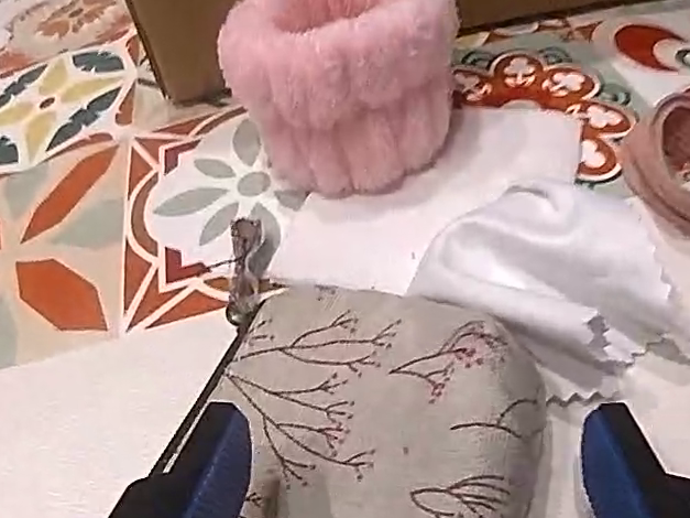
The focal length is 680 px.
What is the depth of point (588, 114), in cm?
21.7
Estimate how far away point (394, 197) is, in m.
0.193
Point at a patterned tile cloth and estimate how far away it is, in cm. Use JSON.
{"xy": [3, 202], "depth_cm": 21.9}
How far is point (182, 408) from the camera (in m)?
0.155
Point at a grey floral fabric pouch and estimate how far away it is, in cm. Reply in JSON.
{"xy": [395, 416], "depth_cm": 12.2}
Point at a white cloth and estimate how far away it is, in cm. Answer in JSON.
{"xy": [358, 241], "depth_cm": 18.4}
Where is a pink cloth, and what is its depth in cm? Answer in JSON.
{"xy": [340, 47], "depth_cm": 16.4}
